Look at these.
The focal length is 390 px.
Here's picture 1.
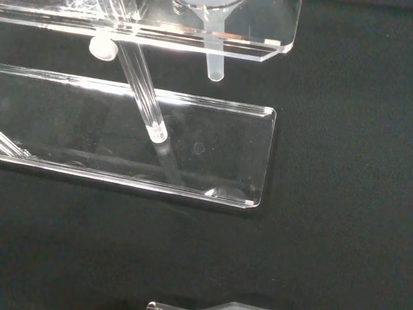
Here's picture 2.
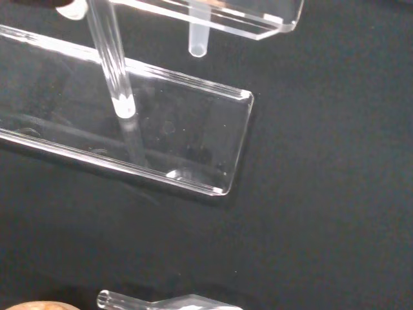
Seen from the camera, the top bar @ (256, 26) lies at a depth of 14.3 centimeters.
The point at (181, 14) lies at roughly 14.8 centimeters from the camera.
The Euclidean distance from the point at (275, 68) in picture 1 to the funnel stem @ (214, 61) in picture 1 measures 17.0 centimeters.
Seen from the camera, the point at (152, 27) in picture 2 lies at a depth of 36.3 centimeters.
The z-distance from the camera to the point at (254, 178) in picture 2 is 31.6 centimeters.
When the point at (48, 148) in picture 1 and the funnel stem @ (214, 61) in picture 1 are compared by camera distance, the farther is the point at (48, 148) in picture 1.
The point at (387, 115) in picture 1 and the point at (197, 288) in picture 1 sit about 22.5 centimeters from each other.
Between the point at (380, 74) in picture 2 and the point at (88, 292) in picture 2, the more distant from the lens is the point at (380, 74) in picture 2.
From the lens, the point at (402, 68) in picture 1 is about 37.8 centimeters away.
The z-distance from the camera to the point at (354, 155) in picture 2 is 33.0 centimeters.
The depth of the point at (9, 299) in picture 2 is 26.9 centimeters.
